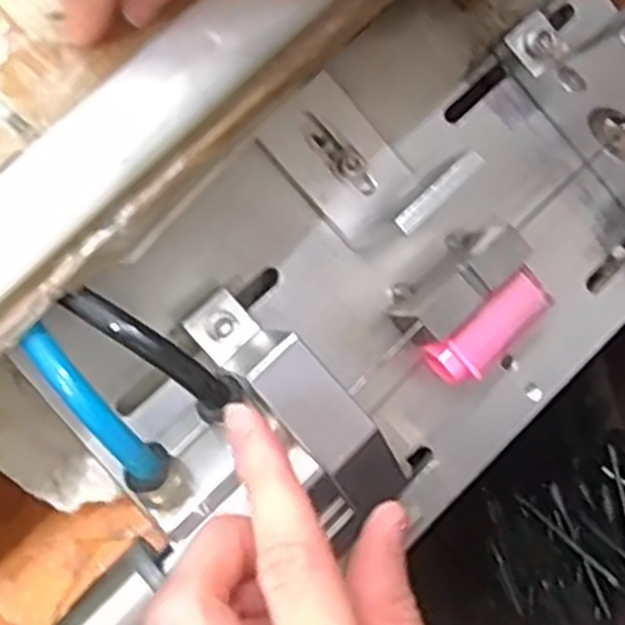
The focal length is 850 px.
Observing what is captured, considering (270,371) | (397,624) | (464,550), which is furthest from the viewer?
(464,550)

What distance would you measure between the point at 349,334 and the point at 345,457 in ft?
0.252

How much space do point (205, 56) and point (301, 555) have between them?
0.131 metres

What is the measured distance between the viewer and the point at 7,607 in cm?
34.4

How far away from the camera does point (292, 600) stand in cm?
19.5

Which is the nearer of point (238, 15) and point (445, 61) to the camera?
point (238, 15)

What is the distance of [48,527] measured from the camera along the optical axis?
1.152 feet

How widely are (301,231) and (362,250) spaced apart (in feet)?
0.081

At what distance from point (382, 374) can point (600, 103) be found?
0.424ft

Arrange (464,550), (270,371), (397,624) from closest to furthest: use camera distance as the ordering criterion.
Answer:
(397,624) < (270,371) < (464,550)

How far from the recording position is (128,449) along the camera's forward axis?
0.239 m

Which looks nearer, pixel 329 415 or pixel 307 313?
pixel 329 415

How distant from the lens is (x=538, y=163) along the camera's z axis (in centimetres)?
34.5

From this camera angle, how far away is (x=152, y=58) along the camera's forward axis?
22.8 centimetres

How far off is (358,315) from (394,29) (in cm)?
11.4

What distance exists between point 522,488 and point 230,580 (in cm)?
34.2

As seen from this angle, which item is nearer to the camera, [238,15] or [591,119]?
[238,15]

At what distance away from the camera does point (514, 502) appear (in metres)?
0.515

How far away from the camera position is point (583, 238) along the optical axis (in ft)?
1.151

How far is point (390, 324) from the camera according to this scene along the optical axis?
0.329m

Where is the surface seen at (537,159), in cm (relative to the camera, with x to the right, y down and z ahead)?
(9.1, -6.3, 34.5)

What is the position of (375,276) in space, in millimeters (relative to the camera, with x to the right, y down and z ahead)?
(24, -14, 329)

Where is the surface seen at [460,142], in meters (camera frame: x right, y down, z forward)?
(0.059, -0.068, 0.335)
